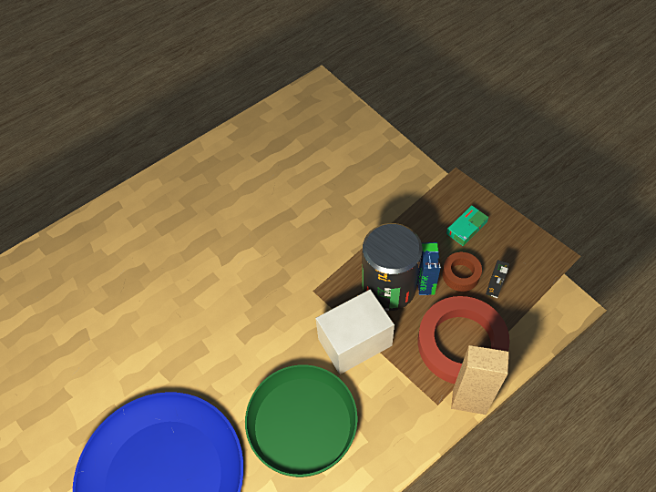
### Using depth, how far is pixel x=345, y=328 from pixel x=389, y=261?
Approximately 3.8 in

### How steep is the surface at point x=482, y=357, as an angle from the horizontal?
Approximately 0°

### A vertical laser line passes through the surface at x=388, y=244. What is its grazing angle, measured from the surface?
Approximately 90°

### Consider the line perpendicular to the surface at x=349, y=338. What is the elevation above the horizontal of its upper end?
Approximately 90°

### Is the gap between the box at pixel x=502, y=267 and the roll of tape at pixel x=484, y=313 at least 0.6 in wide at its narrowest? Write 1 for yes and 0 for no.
1

